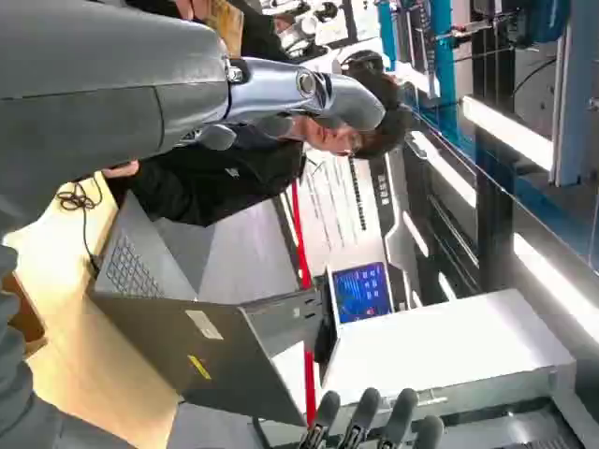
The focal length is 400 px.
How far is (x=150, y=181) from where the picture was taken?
81.1 centimetres

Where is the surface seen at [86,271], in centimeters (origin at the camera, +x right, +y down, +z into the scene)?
(-29.7, 6.6, 54.8)

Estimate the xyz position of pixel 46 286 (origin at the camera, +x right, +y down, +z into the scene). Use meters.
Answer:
(-0.300, 0.074, 0.464)

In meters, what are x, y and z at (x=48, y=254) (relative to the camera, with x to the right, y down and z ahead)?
(-0.308, 0.037, 0.480)

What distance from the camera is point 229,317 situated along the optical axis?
468mm

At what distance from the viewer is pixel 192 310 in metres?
0.48

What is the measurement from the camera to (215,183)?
3.093 feet

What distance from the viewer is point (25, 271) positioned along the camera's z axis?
1.426 feet

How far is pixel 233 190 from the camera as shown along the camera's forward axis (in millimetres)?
956

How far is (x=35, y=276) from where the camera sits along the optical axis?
0.45 m

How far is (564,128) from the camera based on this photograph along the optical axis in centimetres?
222.1

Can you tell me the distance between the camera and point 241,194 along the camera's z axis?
966 mm
